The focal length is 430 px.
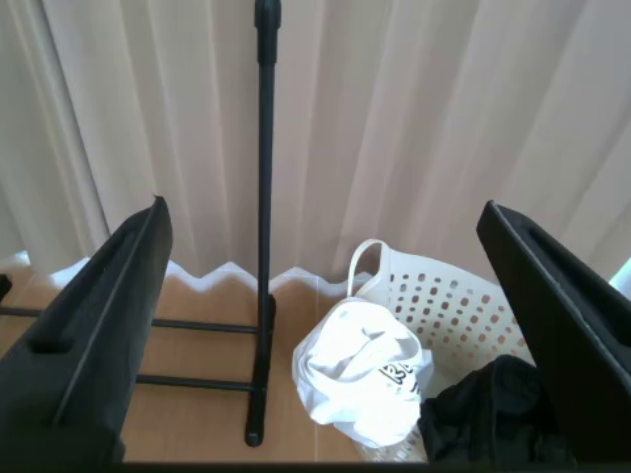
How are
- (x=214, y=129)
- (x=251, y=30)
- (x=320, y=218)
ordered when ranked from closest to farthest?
(x=251, y=30) → (x=214, y=129) → (x=320, y=218)

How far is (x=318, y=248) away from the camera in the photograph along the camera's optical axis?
1.248m

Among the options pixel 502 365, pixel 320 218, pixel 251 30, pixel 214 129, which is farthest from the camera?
pixel 320 218

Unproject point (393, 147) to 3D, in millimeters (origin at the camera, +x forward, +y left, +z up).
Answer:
(1015, -184, 208)

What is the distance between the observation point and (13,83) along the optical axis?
908 mm

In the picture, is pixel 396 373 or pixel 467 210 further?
pixel 467 210

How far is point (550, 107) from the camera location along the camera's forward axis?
3.047 ft

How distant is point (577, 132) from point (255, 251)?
2.753 feet

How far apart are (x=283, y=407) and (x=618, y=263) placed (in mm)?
1015

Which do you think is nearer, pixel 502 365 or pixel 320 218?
pixel 502 365

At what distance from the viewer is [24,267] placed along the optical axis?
49.32 inches

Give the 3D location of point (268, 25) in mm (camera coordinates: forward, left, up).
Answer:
(543, 59, 268)

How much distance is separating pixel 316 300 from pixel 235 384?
0.362 metres

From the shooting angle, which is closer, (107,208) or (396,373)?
(396,373)

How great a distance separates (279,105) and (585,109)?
65.5cm

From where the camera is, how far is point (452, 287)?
976 millimetres

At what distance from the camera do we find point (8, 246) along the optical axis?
1.229m

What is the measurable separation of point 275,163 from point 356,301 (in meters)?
0.413

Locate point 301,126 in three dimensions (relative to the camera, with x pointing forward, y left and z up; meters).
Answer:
(1.006, 0.031, 0.257)

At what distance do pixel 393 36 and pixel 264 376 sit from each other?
799 mm

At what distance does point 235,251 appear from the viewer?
4.184ft

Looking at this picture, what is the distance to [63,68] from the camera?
32.90 inches

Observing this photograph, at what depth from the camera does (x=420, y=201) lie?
1093 millimetres
